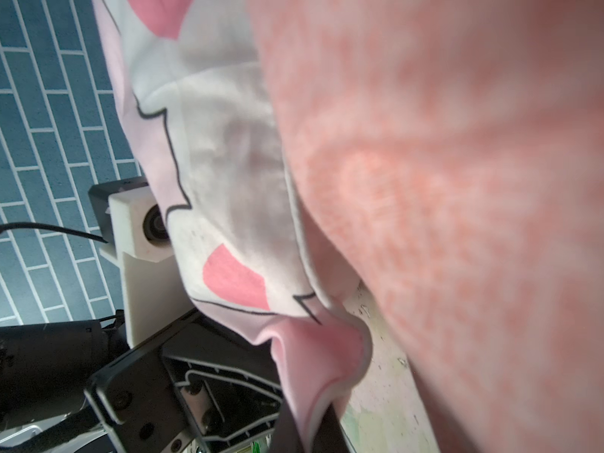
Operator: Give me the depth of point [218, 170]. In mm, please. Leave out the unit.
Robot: 68
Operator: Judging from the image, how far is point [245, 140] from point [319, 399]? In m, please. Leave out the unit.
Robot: 0.069
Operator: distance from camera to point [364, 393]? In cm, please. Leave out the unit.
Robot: 19.3
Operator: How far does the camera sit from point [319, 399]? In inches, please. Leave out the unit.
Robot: 2.8
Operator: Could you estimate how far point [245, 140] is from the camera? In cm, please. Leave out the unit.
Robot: 6.5
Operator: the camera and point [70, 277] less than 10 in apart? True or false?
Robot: False.
